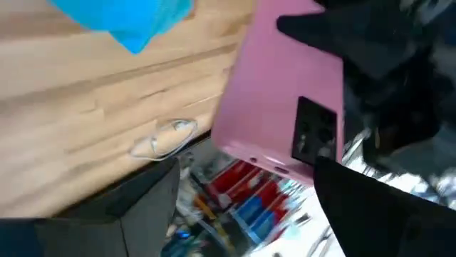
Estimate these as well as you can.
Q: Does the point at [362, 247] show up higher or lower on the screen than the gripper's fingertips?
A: lower
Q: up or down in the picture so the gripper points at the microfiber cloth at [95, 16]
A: up
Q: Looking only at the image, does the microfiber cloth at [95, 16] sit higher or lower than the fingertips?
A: higher
